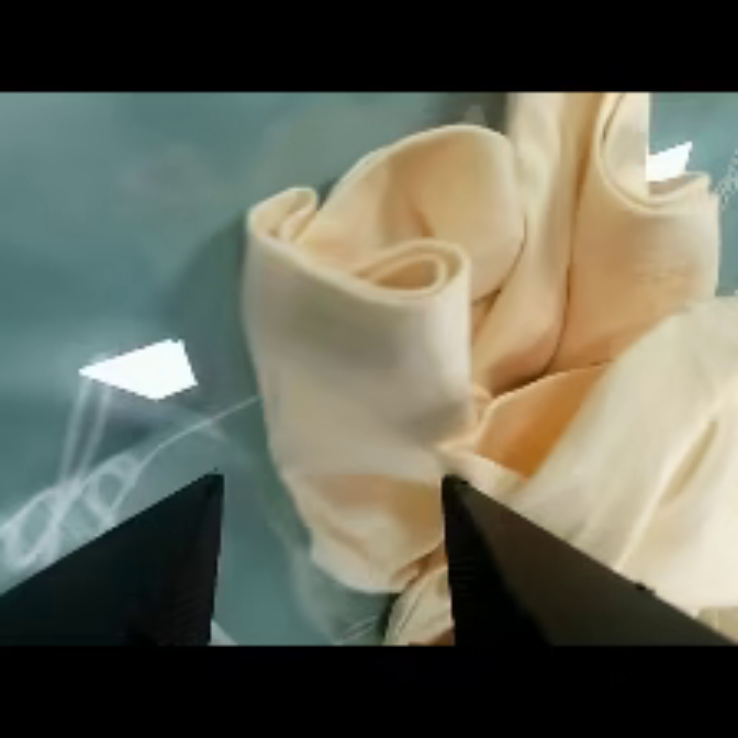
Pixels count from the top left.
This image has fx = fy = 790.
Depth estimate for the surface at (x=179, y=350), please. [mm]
Its depth is about 174 mm.
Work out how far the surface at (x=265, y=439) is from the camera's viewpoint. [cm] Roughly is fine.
20 cm from the camera.
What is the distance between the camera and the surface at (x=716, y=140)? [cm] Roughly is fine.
33 cm from the camera.
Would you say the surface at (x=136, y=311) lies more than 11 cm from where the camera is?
Yes.
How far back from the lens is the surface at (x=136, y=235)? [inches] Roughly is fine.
6 in.
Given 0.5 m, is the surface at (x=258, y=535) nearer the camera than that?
Yes.
